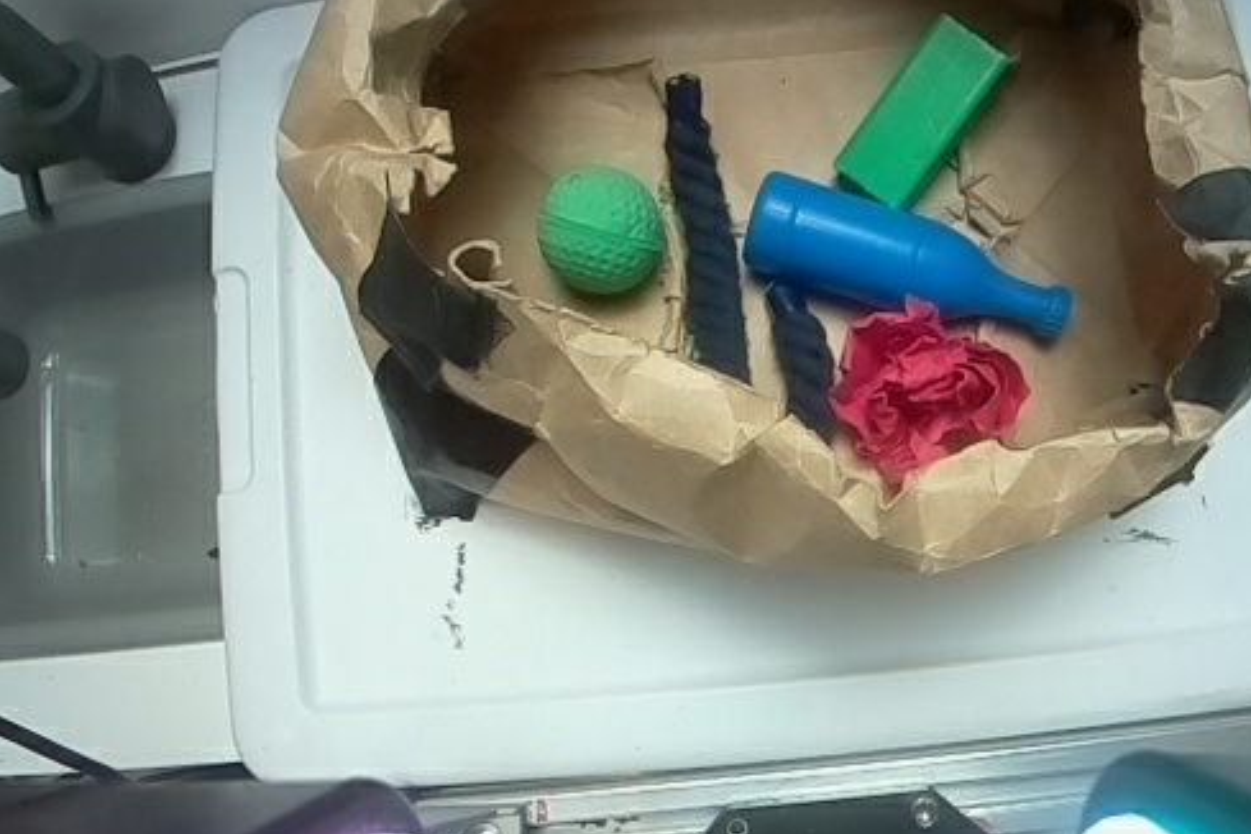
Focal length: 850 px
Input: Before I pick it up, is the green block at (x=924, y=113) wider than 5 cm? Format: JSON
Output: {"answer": false}
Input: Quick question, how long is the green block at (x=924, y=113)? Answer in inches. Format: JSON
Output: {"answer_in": 2.5}
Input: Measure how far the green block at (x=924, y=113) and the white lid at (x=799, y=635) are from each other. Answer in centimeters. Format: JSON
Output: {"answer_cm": 18.2}
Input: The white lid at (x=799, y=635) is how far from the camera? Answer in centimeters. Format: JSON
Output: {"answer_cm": 28.8}
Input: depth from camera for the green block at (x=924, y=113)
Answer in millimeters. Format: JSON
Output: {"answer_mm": 281}
